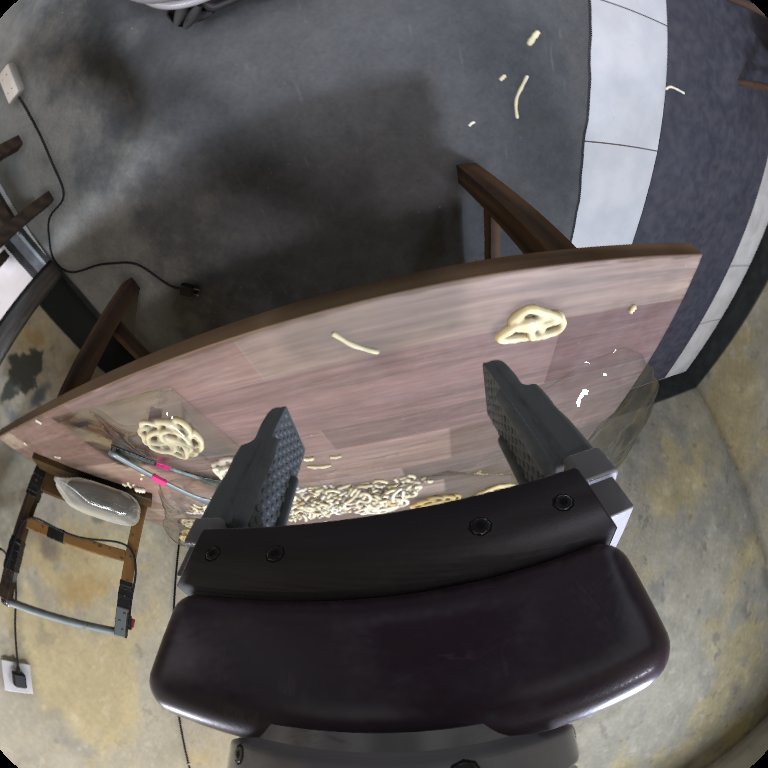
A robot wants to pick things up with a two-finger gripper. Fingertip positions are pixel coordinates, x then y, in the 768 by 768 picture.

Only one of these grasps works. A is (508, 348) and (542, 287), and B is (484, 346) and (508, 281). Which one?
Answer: A

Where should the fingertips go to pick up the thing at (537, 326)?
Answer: [[520, 344], [544, 290]]

